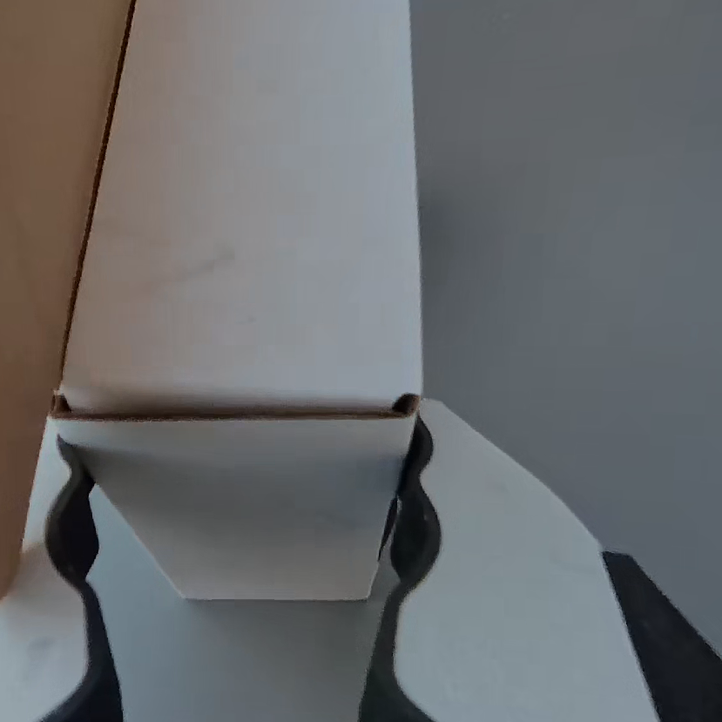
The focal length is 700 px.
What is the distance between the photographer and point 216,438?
101 mm

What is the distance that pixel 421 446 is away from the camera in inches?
4.50

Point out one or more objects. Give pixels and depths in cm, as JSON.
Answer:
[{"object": "grey table", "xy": [719, 262], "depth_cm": 25.8}, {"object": "long white cardboard box", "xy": [266, 126], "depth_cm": 11.8}]

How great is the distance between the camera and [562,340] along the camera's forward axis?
0.777 ft

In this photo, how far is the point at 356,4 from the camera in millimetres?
134

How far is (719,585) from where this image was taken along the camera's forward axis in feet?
0.636

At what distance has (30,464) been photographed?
8.2 centimetres

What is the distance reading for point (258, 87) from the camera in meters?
0.122
